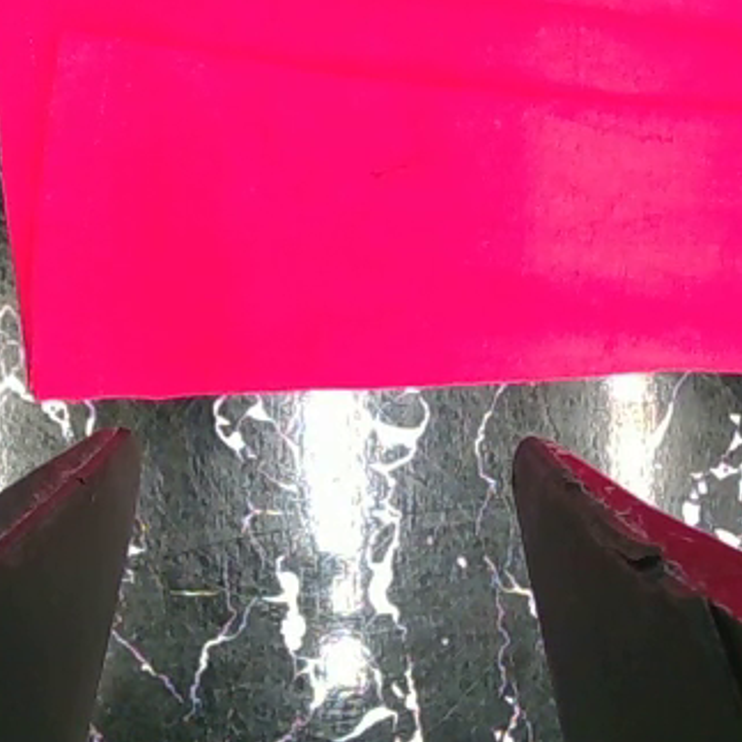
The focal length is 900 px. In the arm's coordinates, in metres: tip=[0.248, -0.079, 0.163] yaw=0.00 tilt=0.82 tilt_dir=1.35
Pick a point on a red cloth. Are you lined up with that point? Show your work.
Red cloth: at (534, 79)
Where the gripper would land if it went straight down: (227, 366)
Gap right in the image ≈ 0.105 m
Gap up in the image ≈ 0.098 m
Image right, in the arm's axes = (cos(yaw), sin(yaw)) = (cos(0.00), sin(0.00)) = (1.000, 0.000)
Image up, in the arm's axes = (-sin(yaw), cos(yaw)) = (0.000, 1.000)
Move = gap right × image right + gap up × image up = 0.105 × (1.000, 0.000) + 0.098 × (0.000, 1.000) = (0.105, 0.098) m
Goal = tip + move = (0.248, -0.079) + (0.105, 0.098) = (0.353, 0.019) m
Distance to move = √(0.105² + 0.098²) = 0.144 m
Lined up (within 0.02 m)? 0.144 ≥ 0.02, so no
